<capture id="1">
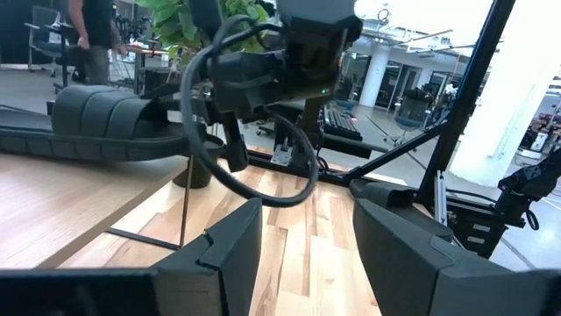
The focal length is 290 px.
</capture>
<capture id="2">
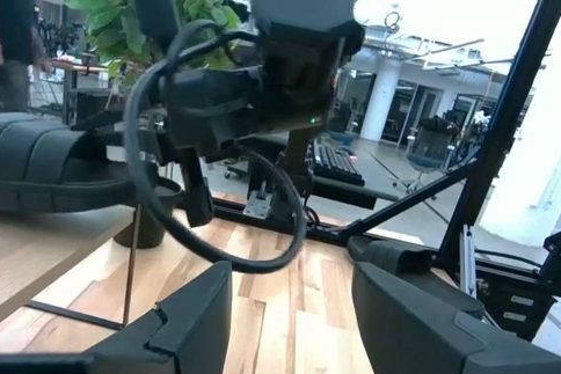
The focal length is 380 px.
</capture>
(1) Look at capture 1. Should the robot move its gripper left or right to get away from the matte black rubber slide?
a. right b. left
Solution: a.
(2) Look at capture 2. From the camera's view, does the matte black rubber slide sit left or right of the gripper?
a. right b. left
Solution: b.
